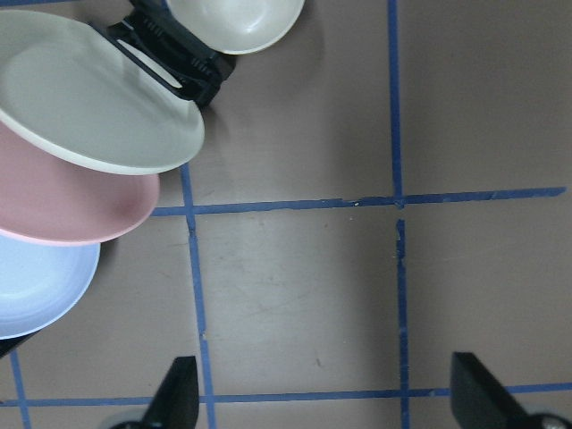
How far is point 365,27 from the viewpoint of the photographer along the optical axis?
1.447 ft

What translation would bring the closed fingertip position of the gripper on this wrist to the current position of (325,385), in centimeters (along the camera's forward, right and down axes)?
(35.0, 3.2, 15.4)

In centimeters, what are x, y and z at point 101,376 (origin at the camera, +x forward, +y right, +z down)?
(51.9, -23.7, 20.5)

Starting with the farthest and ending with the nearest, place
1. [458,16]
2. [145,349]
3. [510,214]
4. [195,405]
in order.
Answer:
[145,349], [510,214], [458,16], [195,405]

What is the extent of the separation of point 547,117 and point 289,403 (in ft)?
1.471

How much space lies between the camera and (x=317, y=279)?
0.489 meters

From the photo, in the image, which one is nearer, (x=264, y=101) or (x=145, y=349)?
(x=264, y=101)

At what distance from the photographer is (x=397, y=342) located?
498mm

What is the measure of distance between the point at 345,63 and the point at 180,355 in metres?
0.401

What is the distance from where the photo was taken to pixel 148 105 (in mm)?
428

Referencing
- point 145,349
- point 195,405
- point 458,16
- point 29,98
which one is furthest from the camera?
point 145,349

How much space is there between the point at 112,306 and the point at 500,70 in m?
0.520

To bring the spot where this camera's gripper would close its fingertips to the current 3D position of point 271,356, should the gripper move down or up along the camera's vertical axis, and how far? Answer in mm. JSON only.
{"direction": "down", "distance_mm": 116}

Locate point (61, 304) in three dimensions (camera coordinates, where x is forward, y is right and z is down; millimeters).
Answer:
(461, -255, 101)

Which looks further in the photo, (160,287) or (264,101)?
(160,287)

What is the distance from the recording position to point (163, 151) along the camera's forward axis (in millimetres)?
386

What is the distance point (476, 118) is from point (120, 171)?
0.369 metres

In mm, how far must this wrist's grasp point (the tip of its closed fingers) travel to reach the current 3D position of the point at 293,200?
323

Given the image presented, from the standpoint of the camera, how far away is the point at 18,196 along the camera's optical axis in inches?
13.59

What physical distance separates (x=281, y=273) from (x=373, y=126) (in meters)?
0.198

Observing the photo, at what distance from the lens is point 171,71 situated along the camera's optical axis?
433 millimetres

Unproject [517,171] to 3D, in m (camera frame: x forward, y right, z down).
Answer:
(0.460, 0.254, -0.048)

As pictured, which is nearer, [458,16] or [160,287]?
[458,16]

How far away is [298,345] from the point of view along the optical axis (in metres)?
0.503

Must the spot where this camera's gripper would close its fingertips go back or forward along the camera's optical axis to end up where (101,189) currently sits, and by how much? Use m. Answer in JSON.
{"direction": "forward", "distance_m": 0.241}

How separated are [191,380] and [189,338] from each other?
0.391 meters

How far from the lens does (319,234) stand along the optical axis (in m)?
0.480
